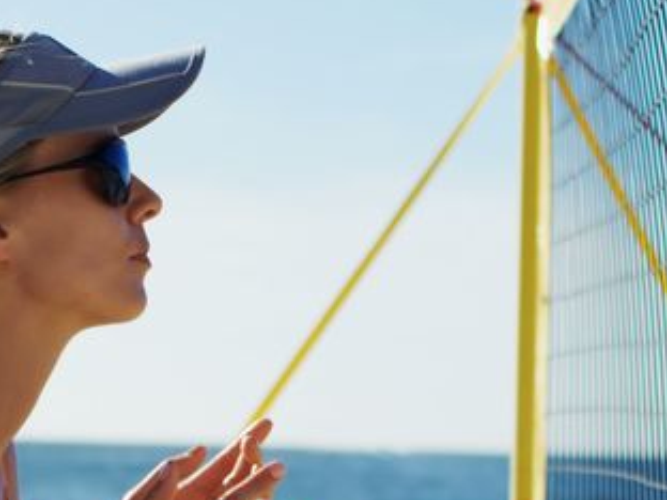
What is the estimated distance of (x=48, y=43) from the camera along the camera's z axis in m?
2.09

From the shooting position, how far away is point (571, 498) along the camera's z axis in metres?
4.64

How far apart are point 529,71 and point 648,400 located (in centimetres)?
81

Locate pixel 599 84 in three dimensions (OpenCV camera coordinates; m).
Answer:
(0.51, -0.32, 4.33)

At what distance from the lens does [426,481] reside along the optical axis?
72749 mm

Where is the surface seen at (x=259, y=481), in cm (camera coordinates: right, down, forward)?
(-7, 21, 203)

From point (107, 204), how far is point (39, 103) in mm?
125

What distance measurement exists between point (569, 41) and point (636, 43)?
23.0 inches

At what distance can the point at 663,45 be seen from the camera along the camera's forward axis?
3712 mm

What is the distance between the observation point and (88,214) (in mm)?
2092

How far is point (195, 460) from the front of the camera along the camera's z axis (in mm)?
2145

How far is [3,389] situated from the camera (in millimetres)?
2079

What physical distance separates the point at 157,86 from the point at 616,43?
2116 mm

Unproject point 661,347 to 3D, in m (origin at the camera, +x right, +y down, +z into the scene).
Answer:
(0.58, 0.17, 3.91)

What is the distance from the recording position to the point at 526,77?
4.50 meters

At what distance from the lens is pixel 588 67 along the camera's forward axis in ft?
14.3
